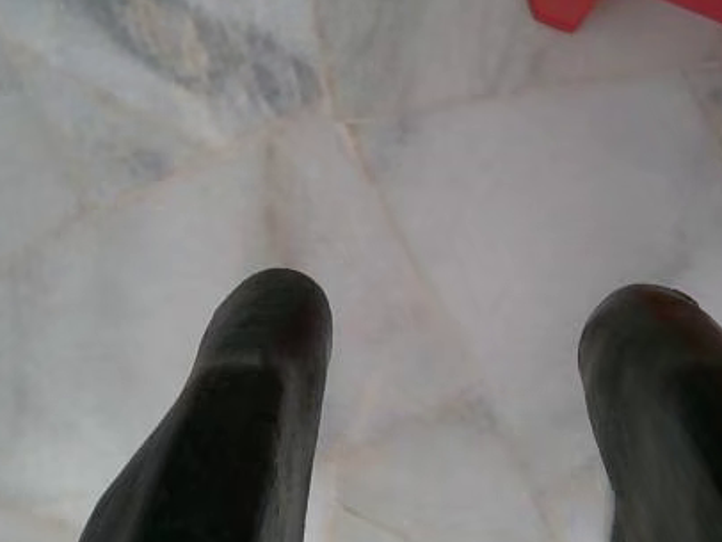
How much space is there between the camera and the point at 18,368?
0.703 meters

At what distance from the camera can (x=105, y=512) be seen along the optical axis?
0.063 metres

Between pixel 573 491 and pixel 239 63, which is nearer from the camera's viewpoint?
pixel 573 491

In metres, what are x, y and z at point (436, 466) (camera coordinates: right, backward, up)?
(0.068, -0.641, -0.177)

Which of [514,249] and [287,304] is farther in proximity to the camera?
[514,249]

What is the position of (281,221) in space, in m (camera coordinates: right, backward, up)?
(-0.074, -0.677, 0.046)

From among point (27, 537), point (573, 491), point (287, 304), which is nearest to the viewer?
point (287, 304)

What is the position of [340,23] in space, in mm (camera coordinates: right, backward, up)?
(-19, -684, 233)

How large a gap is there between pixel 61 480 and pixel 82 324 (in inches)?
5.89

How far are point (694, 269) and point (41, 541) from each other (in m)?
0.657

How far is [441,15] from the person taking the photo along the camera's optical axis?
671mm

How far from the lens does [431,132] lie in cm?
66.5

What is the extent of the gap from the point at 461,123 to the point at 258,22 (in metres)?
0.217

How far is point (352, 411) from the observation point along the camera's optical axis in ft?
2.149

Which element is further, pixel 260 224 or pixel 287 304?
pixel 260 224

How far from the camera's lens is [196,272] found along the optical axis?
68.5 centimetres

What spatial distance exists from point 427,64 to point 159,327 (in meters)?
0.353

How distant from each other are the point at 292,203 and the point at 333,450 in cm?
23.2

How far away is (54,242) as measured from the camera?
27.82 inches

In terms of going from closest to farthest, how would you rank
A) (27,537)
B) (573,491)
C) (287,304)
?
(287,304) → (573,491) → (27,537)

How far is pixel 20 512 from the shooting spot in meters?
0.693

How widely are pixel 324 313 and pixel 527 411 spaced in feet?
1.856

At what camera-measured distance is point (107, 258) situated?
698 mm
